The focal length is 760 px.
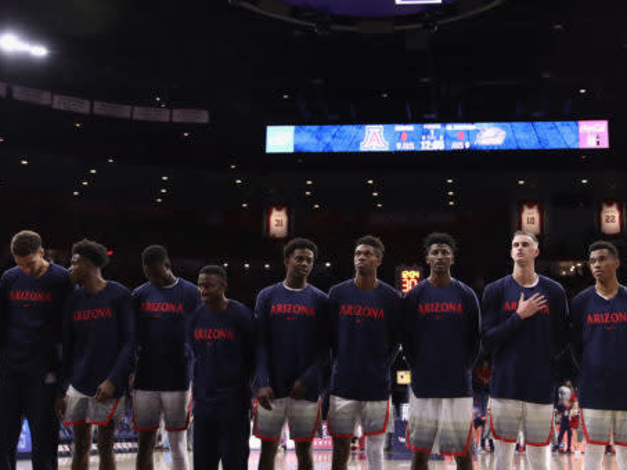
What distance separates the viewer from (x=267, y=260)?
97.6 ft

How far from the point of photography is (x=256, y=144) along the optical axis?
23.8 m

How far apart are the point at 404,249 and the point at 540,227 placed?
6.19 m

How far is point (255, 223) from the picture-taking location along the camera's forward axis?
30.0 meters

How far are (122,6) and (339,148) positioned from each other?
7.02 meters

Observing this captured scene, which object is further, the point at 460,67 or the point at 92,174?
the point at 92,174

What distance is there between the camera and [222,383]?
5353 mm

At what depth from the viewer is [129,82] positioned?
2098 cm

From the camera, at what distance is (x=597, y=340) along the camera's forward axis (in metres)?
5.22

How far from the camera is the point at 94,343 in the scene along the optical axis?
5.63 metres

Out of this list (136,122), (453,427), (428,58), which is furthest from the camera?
(136,122)

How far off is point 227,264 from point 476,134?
13.0 metres

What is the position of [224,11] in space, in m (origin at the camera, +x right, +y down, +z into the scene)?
(-1.90, -4.83, 16.50)

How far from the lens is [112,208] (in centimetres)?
2876

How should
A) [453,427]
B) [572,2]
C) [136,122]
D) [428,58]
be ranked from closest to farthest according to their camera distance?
1. [453,427]
2. [572,2]
3. [428,58]
4. [136,122]

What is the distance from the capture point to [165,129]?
22935mm

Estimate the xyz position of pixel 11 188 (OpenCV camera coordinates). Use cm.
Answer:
(-1036, -161, 2695)

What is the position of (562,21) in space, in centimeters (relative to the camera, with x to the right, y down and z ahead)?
(541, -465, 1610)

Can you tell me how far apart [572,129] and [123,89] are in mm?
12346

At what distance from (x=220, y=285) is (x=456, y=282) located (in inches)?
66.4

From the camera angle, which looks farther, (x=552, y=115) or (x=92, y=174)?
(x=92, y=174)

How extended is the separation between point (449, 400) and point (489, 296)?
82cm
